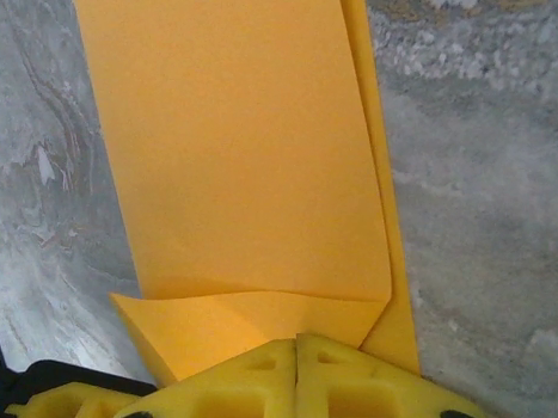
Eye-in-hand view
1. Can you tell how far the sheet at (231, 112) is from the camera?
roughly 10.0 centimeters
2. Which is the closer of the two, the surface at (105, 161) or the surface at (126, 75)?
the surface at (126, 75)
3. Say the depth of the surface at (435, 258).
roughly 7.0 centimeters
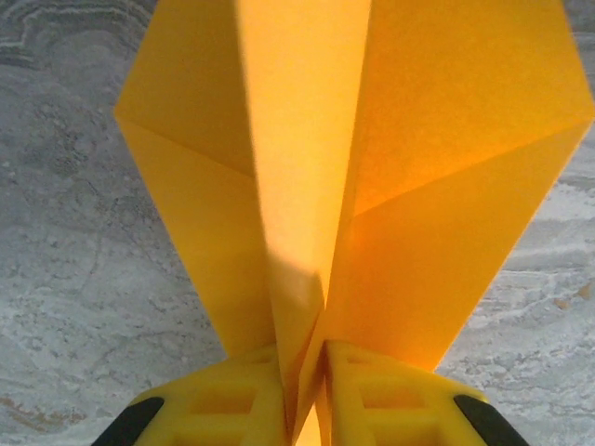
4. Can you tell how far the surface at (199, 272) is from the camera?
roughly 8.9 centimeters
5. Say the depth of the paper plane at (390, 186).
roughly 8.8 centimeters
